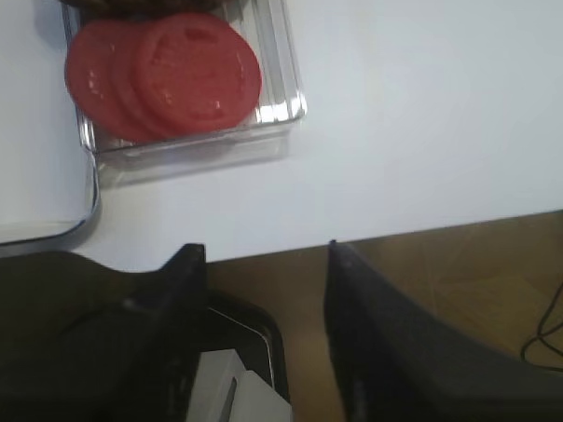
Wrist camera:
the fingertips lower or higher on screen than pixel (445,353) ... higher
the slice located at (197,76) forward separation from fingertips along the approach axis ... 19 cm
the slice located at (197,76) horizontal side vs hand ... left
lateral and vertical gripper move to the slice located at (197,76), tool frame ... left by 4 cm; up by 3 cm
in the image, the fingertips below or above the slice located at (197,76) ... below
